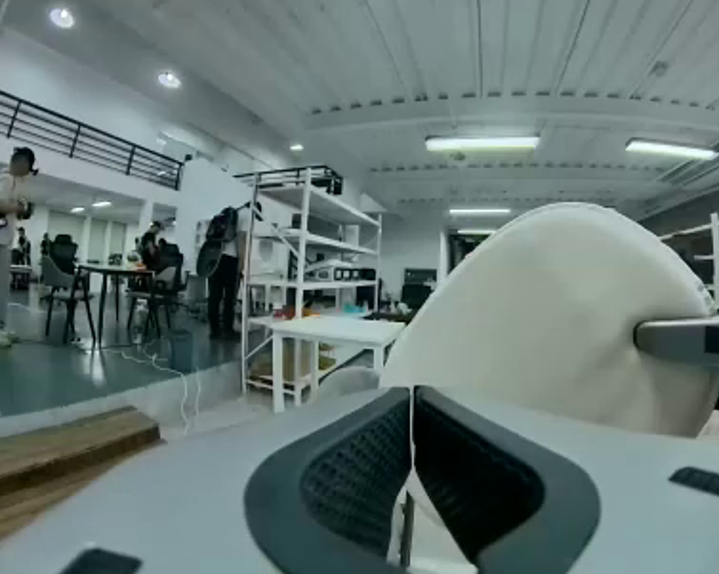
Input: If I'm looking through this camera, how far away is the point at (283, 189)? No need to be exact. Write numbers in words.
Output: two hundred fifty-four centimetres
Input: Which is the more distant of the point at (187, 33) and the point at (348, 119)?
Output: the point at (348, 119)
Input: Depth reading at the point at (153, 159)? No need to be exact. Write numbers in words.
Output: six hundred ten centimetres
Input: distance camera the point at (210, 327)
No need to be exact. Write numbers in words.
Output: three hundred sixty-eight centimetres
Input: 760 centimetres — is the point at (660, 201) closer than that to the camera?
Output: yes
Input: What's the distance from my viewpoint to the point at (349, 283)? No need to be exact. Write numbers in words.
Output: three hundred twenty-nine centimetres
Input: Based on this photo, what's the distance between the point at (349, 283) and the point at (153, 159)? No need to be exact. Write numbers in words.
Output: six hundred forty-six centimetres
